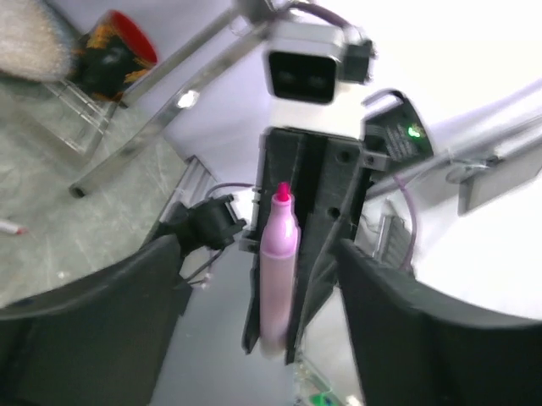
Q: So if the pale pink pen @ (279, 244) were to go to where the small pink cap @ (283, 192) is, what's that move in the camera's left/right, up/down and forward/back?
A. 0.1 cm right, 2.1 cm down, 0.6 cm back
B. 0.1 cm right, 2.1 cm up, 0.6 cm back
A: B
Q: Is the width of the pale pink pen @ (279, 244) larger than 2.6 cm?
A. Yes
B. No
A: B
